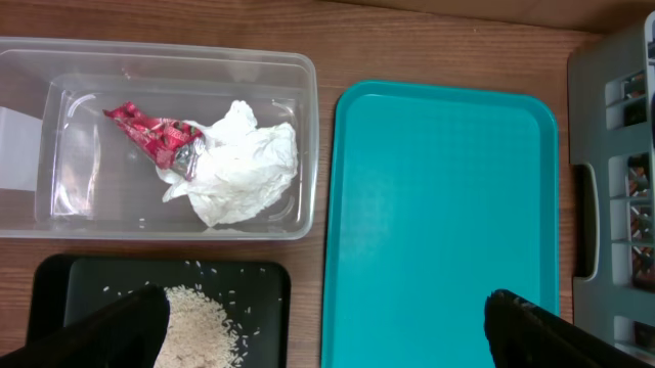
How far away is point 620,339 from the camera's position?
38.6 centimetres

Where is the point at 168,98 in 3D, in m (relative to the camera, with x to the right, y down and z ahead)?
(-0.201, -0.108, 0.414)

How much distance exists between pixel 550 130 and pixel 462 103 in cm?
12.5

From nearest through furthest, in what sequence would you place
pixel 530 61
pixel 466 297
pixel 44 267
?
1. pixel 44 267
2. pixel 466 297
3. pixel 530 61

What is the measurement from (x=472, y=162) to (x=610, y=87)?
187mm

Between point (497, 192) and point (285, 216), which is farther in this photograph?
point (497, 192)

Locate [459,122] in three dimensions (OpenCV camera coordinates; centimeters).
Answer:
(17.6, -8.5, 44.8)

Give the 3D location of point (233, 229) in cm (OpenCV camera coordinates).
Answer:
(-11.1, 5.2, 38.9)

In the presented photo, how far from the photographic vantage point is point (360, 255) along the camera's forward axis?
16.51 inches

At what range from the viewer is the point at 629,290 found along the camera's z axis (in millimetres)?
375

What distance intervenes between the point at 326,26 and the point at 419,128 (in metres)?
0.185

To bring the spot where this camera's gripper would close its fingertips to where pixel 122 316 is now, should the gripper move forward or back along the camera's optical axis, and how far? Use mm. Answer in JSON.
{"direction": "back", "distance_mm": 21}

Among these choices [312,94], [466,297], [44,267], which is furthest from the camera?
[466,297]

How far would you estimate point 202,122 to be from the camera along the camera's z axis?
0.414 meters

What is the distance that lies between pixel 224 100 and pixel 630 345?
1.834 feet

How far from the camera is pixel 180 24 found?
0.430 metres

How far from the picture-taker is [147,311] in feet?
0.279

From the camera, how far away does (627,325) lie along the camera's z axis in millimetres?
380

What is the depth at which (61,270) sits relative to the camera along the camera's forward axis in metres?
0.376

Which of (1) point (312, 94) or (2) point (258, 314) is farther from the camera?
(2) point (258, 314)

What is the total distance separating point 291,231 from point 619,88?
1.433 ft

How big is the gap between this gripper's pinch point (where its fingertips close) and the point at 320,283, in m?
0.330

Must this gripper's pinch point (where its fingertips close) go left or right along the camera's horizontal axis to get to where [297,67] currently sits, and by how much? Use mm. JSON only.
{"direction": "left", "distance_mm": 31}

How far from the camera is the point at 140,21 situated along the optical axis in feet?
1.397

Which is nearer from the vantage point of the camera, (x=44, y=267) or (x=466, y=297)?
(x=44, y=267)

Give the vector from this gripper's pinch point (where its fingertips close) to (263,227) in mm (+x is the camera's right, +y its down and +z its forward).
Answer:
(-78, 18, 310)

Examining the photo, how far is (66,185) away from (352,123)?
355 mm
